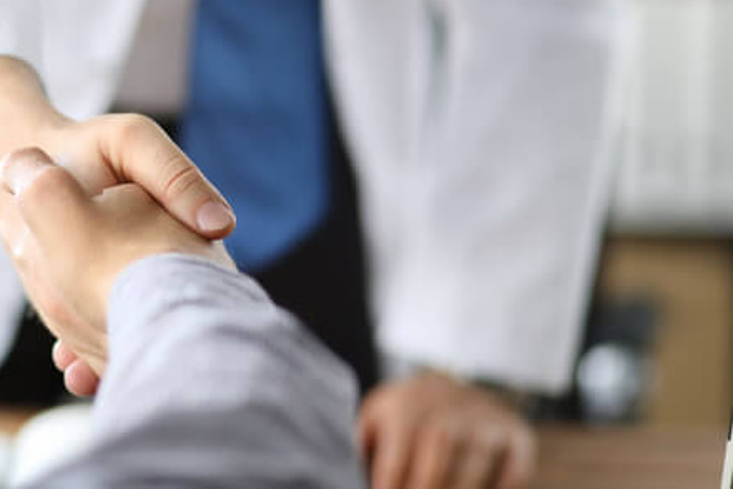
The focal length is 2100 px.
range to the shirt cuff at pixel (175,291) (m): 1.111
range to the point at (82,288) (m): 1.189
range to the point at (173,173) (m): 1.180
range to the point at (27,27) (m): 1.435
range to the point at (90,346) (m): 1.189
